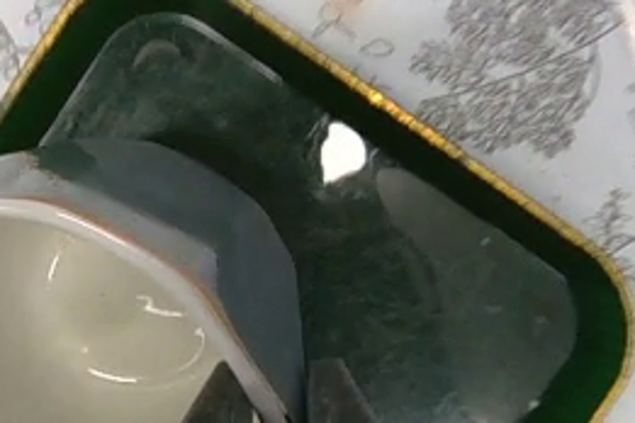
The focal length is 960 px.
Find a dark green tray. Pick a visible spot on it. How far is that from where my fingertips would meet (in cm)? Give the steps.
Where the fingertips would meet: at (284, 381), depth ≈ 14.9 cm
Dark green tray: at (478, 322), depth ≈ 28.0 cm
Ahead = object depth - fingertip depth = 28.0 - 14.9 = 13.1 cm
Right of the fingertips ≈ 5.5 cm
Down from the fingertips ≈ -0.1 cm
Straight-line distance = √(ahead² + right² + down²) = √(13.1² + 5.5² + (-0.1)²) = 14.2 cm
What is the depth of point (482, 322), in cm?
28.0
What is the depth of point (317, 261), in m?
0.277
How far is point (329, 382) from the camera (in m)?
0.129
